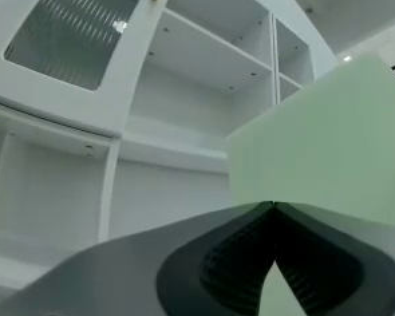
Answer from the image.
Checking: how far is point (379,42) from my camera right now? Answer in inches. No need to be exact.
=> Seen from the camera, point (379,42) lies at a depth of 129 in.
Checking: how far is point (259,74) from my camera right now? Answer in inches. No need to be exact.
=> Seen from the camera, point (259,74) lies at a depth of 24 in.
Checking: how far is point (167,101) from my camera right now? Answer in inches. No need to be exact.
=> Seen from the camera, point (167,101) lies at a depth of 26 in.
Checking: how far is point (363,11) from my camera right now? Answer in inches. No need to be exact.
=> Seen from the camera, point (363,11) lies at a depth of 120 in.
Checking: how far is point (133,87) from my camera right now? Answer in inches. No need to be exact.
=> Seen from the camera, point (133,87) lies at a depth of 15 in.
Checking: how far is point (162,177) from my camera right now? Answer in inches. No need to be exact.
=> Seen from the camera, point (162,177) lies at a depth of 25 in.
